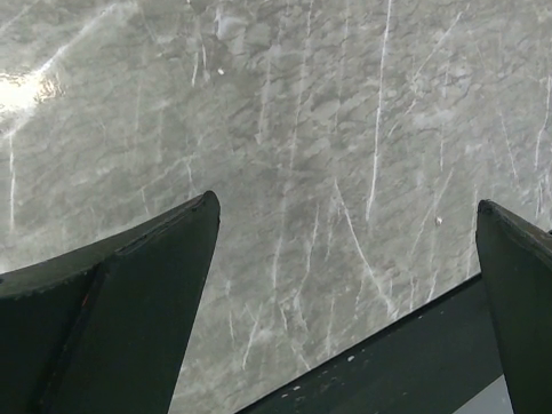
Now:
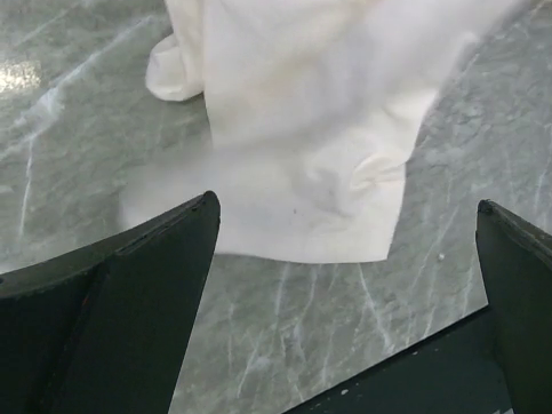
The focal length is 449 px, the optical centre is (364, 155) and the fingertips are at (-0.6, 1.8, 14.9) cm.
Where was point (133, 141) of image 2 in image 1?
[111, 130]
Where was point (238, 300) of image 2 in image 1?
[234, 276]
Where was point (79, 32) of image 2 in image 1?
[44, 27]
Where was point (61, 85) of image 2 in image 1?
[32, 81]
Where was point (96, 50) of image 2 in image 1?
[63, 44]
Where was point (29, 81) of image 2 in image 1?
[1, 80]
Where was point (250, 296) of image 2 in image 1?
[246, 272]
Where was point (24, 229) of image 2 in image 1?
[15, 222]
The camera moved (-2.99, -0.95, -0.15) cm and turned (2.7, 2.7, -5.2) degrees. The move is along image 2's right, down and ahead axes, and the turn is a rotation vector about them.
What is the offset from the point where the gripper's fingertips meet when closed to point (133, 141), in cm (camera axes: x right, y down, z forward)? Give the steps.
Same point in image 1: (111, 130)
Lens distortion: small
Without the rotation = (111, 130) rotated by (-2.7, -2.7, 5.2) degrees = (86, 126)
Disparity in x = 86 − 133 = -47 px
Pixels from centre = 86 − 364 = -278 px
Depth = (focal length × move right − pixels from centre × move ahead) ÷ disparity = (449 × (-2.99) − (-278) × (-0.15)) ÷ (-47) = (-1342.51 − 41.7) ÷ (-47) = -1384.21 ÷ (-47) = 29.5 cm
Right of the camera = (x − centre x) × depth ÷ focal length = (133 − 364) × 29.5 ÷ 449 = -15.2 cm
Down from the camera = (y − centre y) × depth ÷ focal length = (141 − 155) × 29.5 ÷ 449 = -0.9 cm
From the fingertips = (right, down, depth) − fingertips = (-15.2, -0.9, 29.5) − (-0.6, 1.8, 14.9) = (-14.6, -2.7, 14.6) cm
Between the fingers? no
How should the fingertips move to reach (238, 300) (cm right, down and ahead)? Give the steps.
Same point in image 1: (234, 276)
Lens distortion: small
Without the rotation = (234, 276) rotated by (-2.7, -2.7, 5.2) degrees = (197, 287)
Disparity in x = 197 − 238 = -41 px
Pixels from centre = 197 − 364 = -167 px
Depth = (focal length × move right − pixels from centre × move ahead) ÷ disparity = (449 × (-2.99) − (-167) × (-0.15)) ÷ (-41) = (-1342.51 − 25.05) ÷ (-41) = -1367.56 ÷ (-41) = 33.4 cm
Right of the camera = (x − centre x) × depth ÷ focal length = (238 − 364) × 33.4 ÷ 449 = -9.4 cm
Down from the camera = (y − centre y) × depth ÷ focal length = (300 − 155) × 33.4 ÷ 449 = 10.8 cm
From the fingertips = (right, down, depth) − fingertips = (-9.4, 10.8, 33.4) − (-0.6, 1.8, 14.9) = (-8.8, 9.0, 18.5) cm
Between the fingers? no
